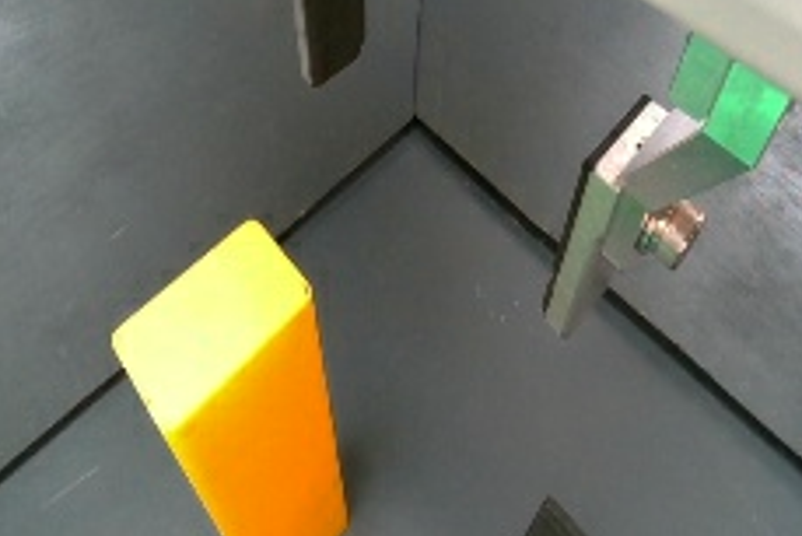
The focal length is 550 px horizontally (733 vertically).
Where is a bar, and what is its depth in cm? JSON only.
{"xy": [246, 401], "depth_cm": 15.8}
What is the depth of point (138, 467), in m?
0.292
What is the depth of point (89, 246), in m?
0.301
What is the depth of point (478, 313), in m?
0.340
